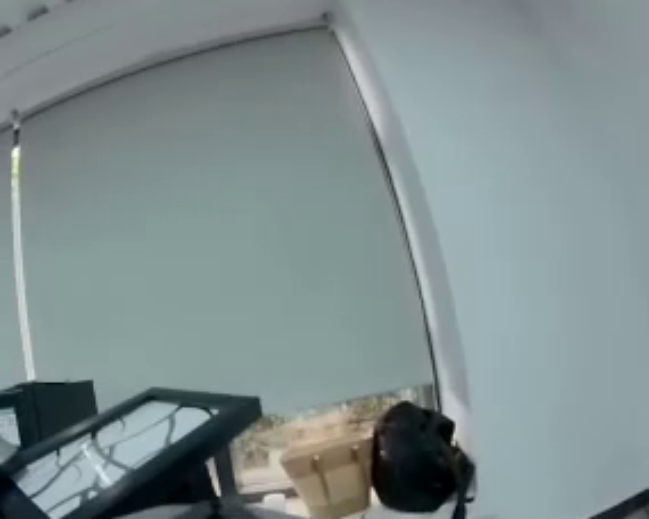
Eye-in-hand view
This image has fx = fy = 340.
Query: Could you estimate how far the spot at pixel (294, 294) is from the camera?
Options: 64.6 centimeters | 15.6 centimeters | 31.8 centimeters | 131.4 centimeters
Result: 131.4 centimeters
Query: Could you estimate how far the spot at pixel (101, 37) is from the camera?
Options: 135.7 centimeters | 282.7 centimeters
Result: 135.7 centimeters
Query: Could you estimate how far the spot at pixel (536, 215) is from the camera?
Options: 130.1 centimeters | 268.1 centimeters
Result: 130.1 centimeters
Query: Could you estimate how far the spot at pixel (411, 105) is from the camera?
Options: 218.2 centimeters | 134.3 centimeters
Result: 134.3 centimeters
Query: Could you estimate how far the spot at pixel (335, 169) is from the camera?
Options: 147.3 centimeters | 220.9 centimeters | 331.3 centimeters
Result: 147.3 centimeters
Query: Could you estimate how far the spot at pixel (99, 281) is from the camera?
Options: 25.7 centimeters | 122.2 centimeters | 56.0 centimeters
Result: 122.2 centimeters
